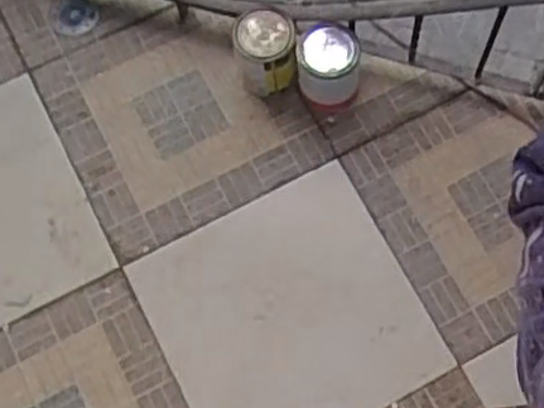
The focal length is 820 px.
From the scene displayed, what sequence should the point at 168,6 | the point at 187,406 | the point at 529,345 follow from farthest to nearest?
the point at 168,6 > the point at 187,406 > the point at 529,345

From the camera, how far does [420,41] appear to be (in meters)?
1.34

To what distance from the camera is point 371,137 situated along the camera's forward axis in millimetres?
1357

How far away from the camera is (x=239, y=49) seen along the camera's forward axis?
1.32m

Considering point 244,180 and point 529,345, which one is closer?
point 529,345

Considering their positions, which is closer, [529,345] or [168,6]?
[529,345]

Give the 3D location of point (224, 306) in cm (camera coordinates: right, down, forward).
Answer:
(-7.2, 15.7, 129.5)

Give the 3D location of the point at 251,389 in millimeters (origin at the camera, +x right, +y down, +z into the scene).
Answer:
(-28, 280, 1264)

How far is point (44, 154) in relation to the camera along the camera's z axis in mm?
1392

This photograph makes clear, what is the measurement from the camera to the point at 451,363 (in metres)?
1.24

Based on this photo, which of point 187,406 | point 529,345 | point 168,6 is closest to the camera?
point 529,345

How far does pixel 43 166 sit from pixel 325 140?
463 mm

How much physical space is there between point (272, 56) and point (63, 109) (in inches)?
14.78

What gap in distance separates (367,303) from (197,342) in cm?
26.9

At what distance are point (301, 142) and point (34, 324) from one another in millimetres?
506

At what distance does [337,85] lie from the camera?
1380 millimetres

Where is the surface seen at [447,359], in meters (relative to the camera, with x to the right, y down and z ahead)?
(0.269, 0.237, 1.247)

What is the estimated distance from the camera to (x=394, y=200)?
1.34 meters

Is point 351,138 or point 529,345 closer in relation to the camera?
point 529,345

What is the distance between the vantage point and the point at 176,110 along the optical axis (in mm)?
1414

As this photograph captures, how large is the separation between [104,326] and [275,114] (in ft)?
1.43

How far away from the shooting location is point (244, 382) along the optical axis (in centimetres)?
126.6

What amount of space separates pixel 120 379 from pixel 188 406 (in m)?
0.11
